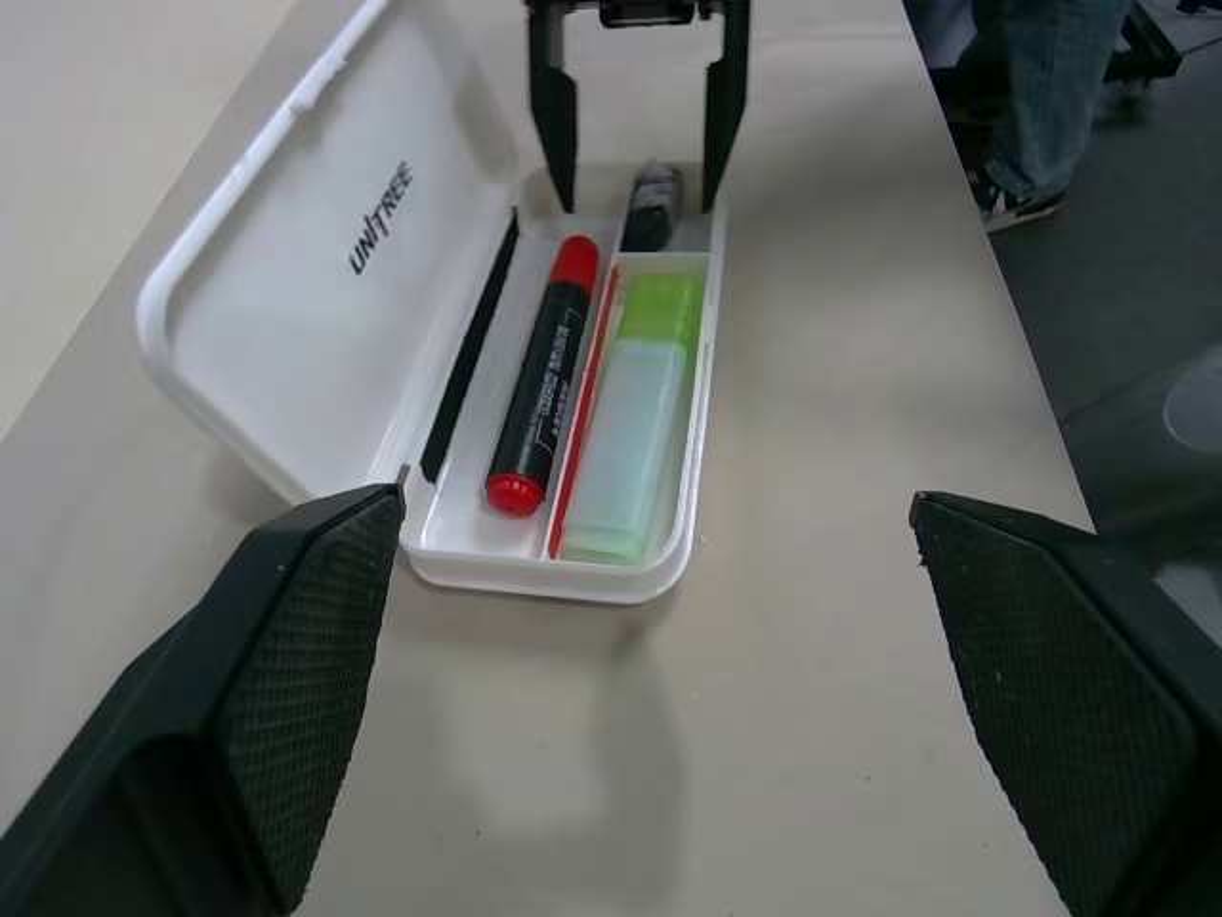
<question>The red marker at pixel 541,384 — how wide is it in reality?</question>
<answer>1.6cm.</answer>
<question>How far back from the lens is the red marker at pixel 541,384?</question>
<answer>23.8cm.</answer>
